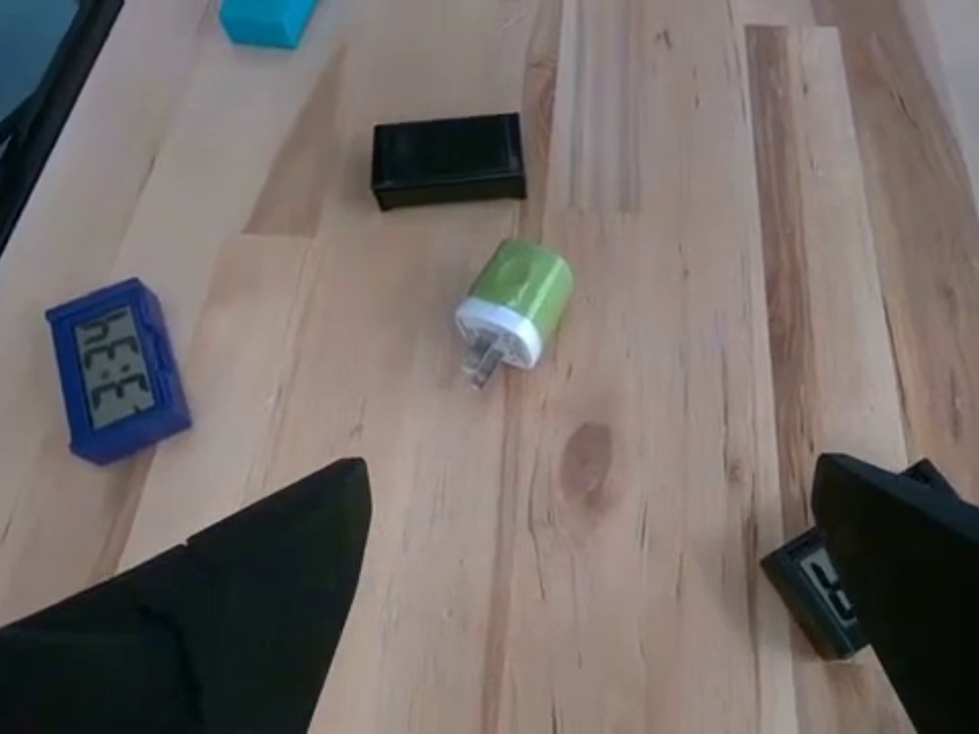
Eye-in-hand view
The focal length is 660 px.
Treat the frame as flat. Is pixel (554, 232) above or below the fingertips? above
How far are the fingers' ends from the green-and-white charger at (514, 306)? 0.121 m
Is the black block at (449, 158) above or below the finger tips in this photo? above
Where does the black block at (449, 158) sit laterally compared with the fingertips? 0.049 m left
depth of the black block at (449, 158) 0.268 m
